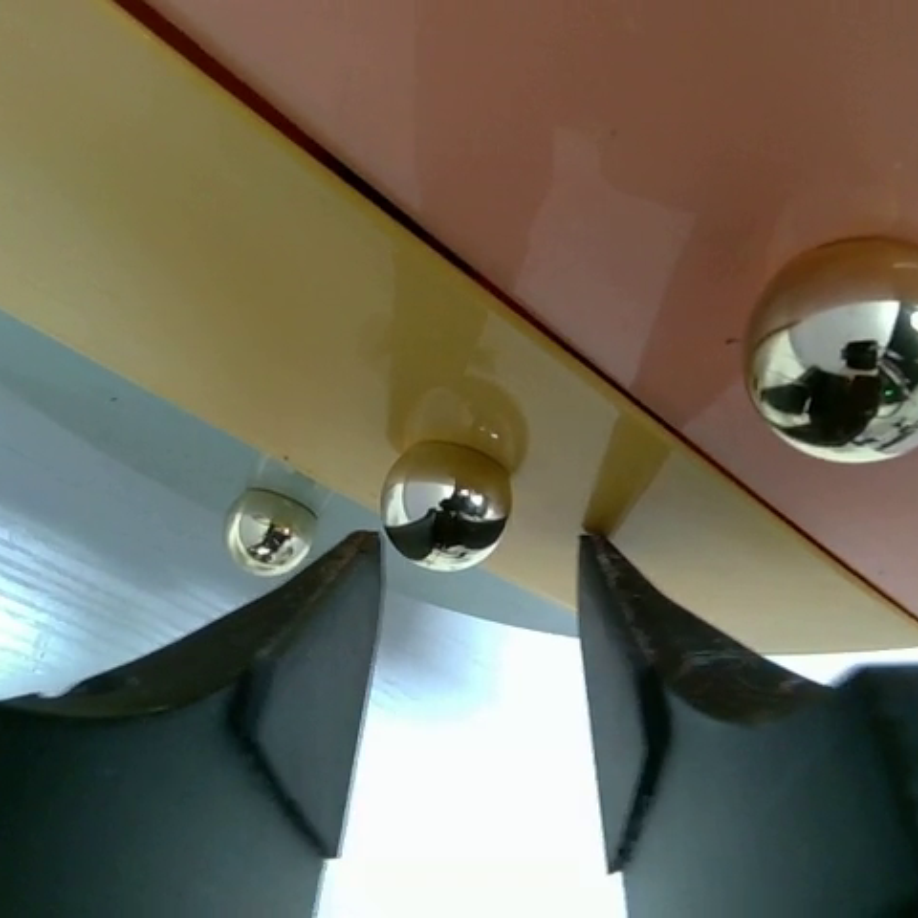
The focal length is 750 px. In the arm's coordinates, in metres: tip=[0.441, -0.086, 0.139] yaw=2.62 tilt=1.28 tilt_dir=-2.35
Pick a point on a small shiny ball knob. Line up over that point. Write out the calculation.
Small shiny ball knob: at (444, 492)
Where the gripper would land: (236, 603)
Offset right in the picture: about -0.024 m, after correcting for the viewing angle (in raw pixels, the point is right of the landing spot)
Offset up in the picture: about 0.004 m
Picture right, in the arm's axes = (cos(yaw), sin(yaw)) = (cos(2.62), sin(2.62)) = (-0.867, 0.498)
Picture up, in the arm's axes = (-sin(yaw), cos(yaw)) = (-0.498, -0.867)
Move = offset right * picture right + offset up * picture up = -0.024 * (-0.867, 0.498) + 0.004 * (-0.498, -0.867) = (0.019, -0.015) m
Target = tip + move = (0.441, -0.086) + (0.019, -0.015) = (0.460, -0.101) m
Length of the move = sqrt(0.019^2 + (-0.015)^2) = 0.024 m
Lined up before moving (within 0.02 m)? 0.024 >= 0.02, so no
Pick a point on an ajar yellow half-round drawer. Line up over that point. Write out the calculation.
Ajar yellow half-round drawer: at (104, 196)
Where the gripper would land: (236, 603)
Offset right in the picture: about -0.079 m
Offset up in the picture: about 0.033 m
Picture right, in the arm's axes = (cos(yaw), sin(yaw)) = (cos(2.62), sin(2.62)) = (-0.867, 0.498)
Picture up, in the arm's axes = (-sin(yaw), cos(yaw)) = (-0.498, -0.867)
Move = offset right * picture right + offset up * picture up = -0.079 * (-0.867, 0.498) + 0.033 * (-0.498, -0.867) = (0.052, -0.068) m
Target = tip + move = (0.441, -0.086) + (0.052, -0.068) = (0.493, -0.154) m
Length of the move = sqrt(0.052^2 + (-0.068)^2) = 0.086 m
Lined up before moving (within 0.02 m)? 0.086 >= 0.02, so no
